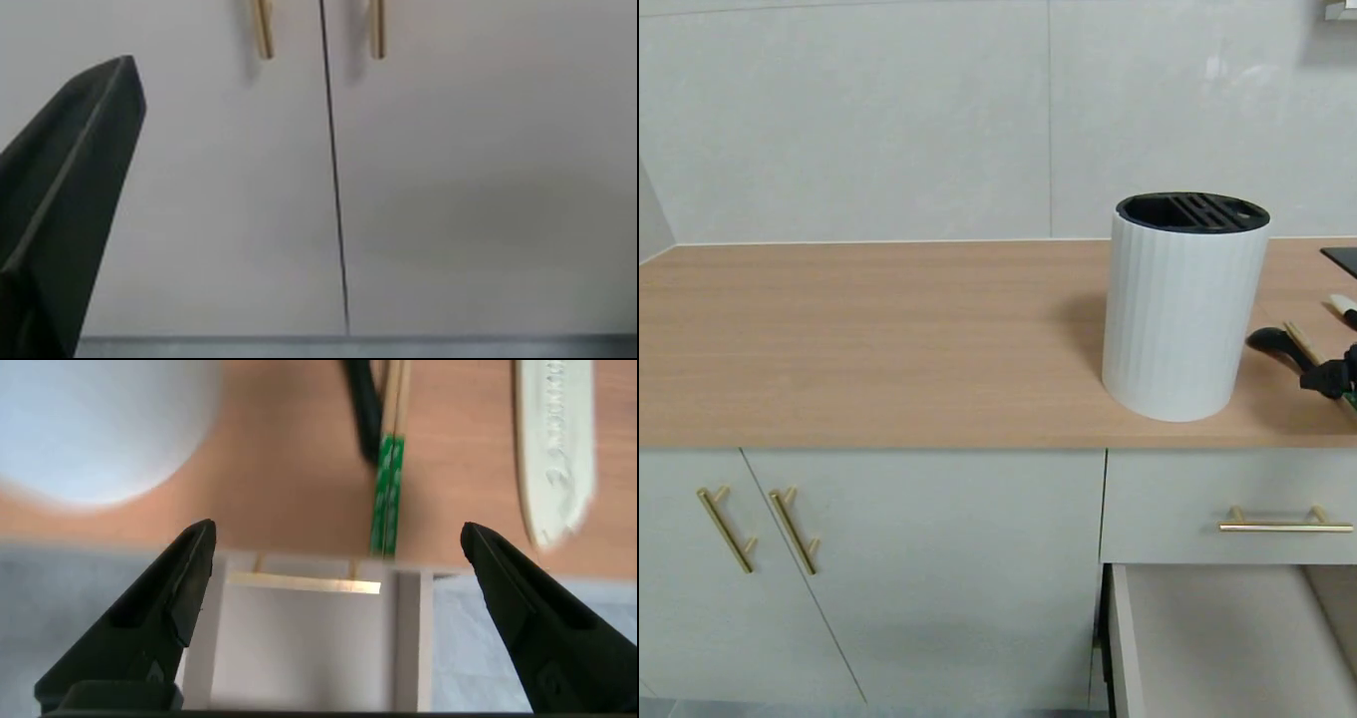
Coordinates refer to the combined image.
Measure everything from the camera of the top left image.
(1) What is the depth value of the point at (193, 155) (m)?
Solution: 0.612 meters.
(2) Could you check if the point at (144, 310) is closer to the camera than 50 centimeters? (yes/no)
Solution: No.
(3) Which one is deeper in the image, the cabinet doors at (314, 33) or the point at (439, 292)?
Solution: The point at (439, 292).
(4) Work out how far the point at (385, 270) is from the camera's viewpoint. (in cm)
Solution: 73.4 centimeters.
